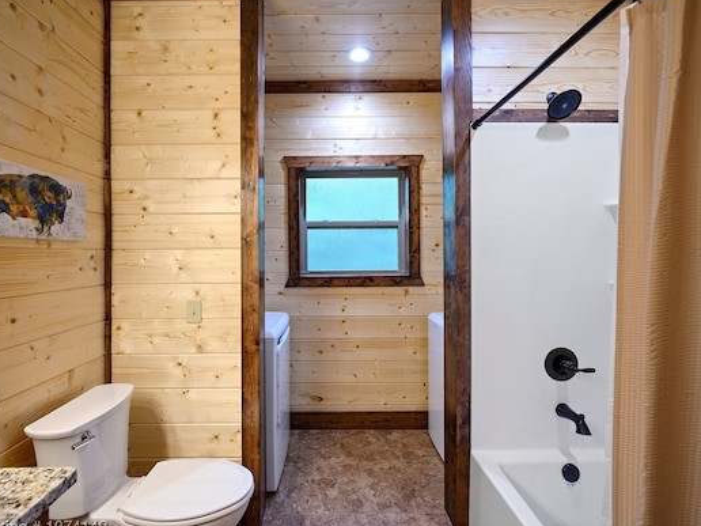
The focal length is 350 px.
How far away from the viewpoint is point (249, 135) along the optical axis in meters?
1.63

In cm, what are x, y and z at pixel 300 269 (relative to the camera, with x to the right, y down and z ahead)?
(-41, 5, 279)

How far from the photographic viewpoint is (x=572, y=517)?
1631mm

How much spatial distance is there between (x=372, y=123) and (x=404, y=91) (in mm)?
343

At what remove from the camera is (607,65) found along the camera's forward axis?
5.76 ft

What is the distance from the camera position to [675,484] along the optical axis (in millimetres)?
744

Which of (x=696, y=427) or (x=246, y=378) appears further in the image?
(x=246, y=378)

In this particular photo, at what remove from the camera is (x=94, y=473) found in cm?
124

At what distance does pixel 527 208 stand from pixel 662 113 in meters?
1.02

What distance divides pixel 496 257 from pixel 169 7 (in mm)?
2031

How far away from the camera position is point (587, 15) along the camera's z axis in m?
1.75

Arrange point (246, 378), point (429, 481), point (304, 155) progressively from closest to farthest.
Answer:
point (246, 378)
point (429, 481)
point (304, 155)

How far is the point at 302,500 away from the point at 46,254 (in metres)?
1.74

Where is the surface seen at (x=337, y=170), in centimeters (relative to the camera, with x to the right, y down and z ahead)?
(-12, -76, 281)

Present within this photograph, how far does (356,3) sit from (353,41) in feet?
1.15

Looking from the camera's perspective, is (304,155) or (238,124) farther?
(304,155)

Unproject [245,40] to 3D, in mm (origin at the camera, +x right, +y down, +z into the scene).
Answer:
(-520, -1091, 1633)

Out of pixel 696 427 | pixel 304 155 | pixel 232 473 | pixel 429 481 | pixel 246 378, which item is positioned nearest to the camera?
pixel 696 427

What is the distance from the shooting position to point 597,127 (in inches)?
68.8

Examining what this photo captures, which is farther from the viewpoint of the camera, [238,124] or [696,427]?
[238,124]

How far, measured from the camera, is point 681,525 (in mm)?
740

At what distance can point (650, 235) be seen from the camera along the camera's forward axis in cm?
76

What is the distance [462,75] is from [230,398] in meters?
1.92
